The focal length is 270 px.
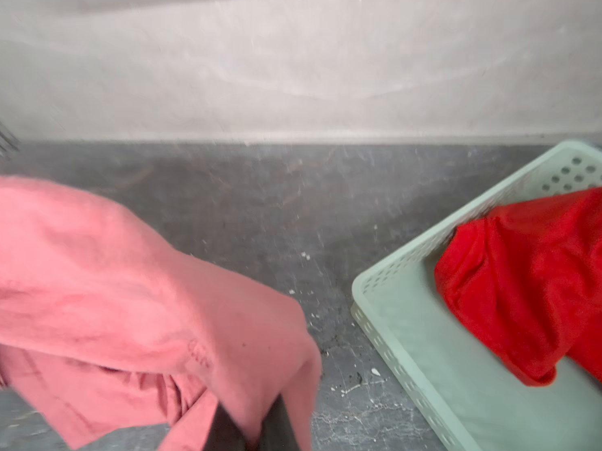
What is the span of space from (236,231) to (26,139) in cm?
57.2

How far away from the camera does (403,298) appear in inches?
14.43

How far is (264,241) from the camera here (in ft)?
1.307

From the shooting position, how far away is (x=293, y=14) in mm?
365

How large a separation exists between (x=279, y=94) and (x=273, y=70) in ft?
0.134

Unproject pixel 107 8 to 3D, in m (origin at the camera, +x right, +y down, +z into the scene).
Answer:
(-0.277, -0.294, 0.343)

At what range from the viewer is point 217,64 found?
1.361 ft

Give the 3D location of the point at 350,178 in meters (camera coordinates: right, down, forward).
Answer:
(0.073, -0.071, 0.458)

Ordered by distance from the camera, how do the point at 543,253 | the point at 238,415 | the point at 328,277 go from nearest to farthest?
the point at 238,415
the point at 543,253
the point at 328,277

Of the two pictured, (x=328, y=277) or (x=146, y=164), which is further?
(x=146, y=164)

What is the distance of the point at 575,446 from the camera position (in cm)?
30.6

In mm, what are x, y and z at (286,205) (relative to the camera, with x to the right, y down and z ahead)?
(-27, -31, 431)

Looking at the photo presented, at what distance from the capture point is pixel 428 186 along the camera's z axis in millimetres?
453

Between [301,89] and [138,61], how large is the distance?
0.273m

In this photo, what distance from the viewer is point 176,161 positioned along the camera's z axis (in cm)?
47.4

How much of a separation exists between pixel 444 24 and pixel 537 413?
42.6 centimetres

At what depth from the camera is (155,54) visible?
0.398 meters

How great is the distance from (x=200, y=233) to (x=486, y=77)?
0.475 meters

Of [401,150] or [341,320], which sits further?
[401,150]

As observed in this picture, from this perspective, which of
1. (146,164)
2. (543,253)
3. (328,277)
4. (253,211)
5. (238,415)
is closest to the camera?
(238,415)

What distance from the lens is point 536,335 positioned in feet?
1.003

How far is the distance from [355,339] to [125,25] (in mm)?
519
